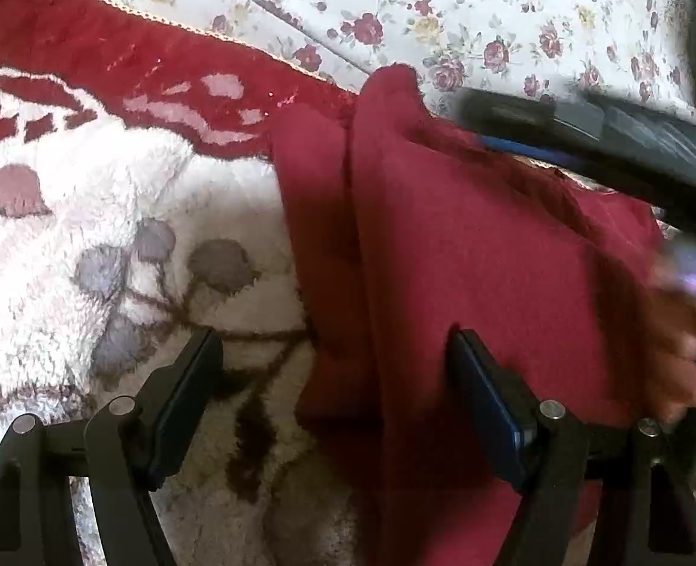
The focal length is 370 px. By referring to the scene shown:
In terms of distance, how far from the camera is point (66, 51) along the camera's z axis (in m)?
0.16

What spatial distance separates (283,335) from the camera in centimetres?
13.4

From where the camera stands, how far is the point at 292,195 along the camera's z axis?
0.535 ft

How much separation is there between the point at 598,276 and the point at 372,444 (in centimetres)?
12.3

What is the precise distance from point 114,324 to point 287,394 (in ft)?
0.22

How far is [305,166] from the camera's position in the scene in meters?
0.17

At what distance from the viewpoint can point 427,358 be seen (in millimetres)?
114

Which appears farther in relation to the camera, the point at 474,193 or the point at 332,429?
the point at 474,193

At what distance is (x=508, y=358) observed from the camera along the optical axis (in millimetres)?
122

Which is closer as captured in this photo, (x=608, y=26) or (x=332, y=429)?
(x=332, y=429)

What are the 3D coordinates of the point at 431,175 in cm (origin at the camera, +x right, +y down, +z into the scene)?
(3.4, -4.3, 14.3)

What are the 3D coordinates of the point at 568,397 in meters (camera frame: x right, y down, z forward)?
(0.084, 0.046, 0.119)

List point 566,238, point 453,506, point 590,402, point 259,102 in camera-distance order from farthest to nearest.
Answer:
point 259,102
point 566,238
point 590,402
point 453,506

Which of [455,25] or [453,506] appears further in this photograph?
[455,25]

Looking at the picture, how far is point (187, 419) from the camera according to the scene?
3.28 inches

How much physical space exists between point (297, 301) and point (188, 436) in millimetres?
72

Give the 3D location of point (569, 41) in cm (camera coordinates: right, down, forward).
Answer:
(20.2, -20.7, 23.2)

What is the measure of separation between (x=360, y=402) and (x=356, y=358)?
0.053 feet

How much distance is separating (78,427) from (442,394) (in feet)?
0.34

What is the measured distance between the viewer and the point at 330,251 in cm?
15.1

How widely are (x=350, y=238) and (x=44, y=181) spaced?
0.502 ft

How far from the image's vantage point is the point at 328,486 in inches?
4.42

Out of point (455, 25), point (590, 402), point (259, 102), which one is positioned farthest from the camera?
point (455, 25)
